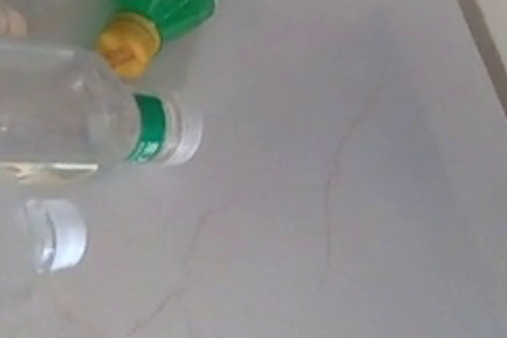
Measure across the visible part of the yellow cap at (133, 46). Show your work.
Physical size ≈ 2.9 cm
Opposite edges: (104, 27), (151, 59)
Size in pixels = √((151 − 104)² + (59 − 27)²) = 57 px
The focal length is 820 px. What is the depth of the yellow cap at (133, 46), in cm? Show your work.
Distance from the camera = focal length × physical size / size in pixels = 820 × 2.9 / 57 = 41.7 cm
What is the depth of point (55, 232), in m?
0.34
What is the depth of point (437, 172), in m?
0.64
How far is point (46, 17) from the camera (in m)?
0.41
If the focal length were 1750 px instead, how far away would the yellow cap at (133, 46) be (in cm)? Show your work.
Distance from the camera = focal length × physical size / size in pixels = 1750 × 2.9 / 57 = 89.0 cm
